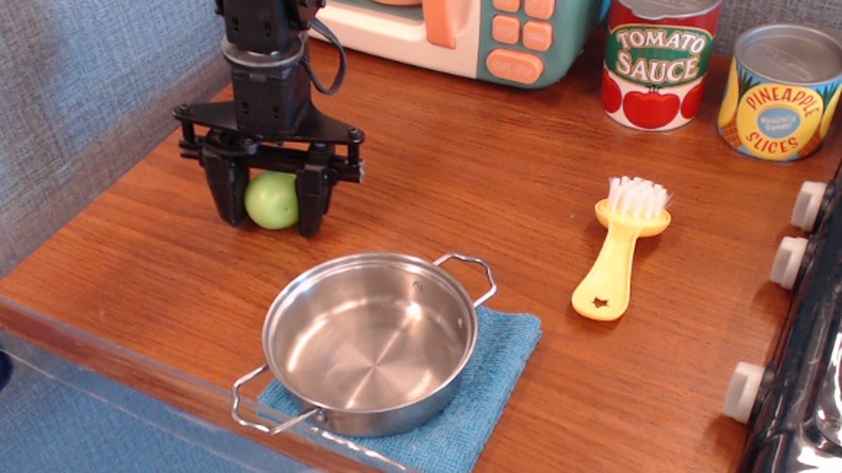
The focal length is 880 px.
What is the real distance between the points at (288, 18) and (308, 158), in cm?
7.9
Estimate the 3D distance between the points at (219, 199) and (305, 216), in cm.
4.9
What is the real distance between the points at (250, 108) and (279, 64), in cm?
3.5
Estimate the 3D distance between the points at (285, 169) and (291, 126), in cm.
2.9
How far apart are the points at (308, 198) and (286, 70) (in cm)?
7.4
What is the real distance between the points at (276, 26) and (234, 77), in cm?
3.9
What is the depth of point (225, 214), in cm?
50.0
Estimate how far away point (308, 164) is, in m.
0.475
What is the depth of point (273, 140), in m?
0.464
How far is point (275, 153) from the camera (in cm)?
48.1
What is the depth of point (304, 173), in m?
0.473
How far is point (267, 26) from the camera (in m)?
0.423
